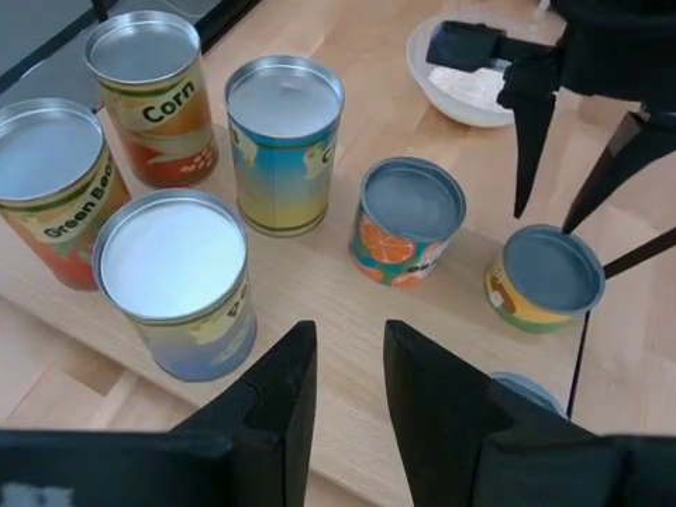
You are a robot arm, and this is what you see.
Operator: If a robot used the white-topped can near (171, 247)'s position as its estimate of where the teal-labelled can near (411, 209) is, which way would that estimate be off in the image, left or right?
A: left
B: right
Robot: A
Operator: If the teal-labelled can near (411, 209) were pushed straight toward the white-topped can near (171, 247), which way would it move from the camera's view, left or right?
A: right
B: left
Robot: B
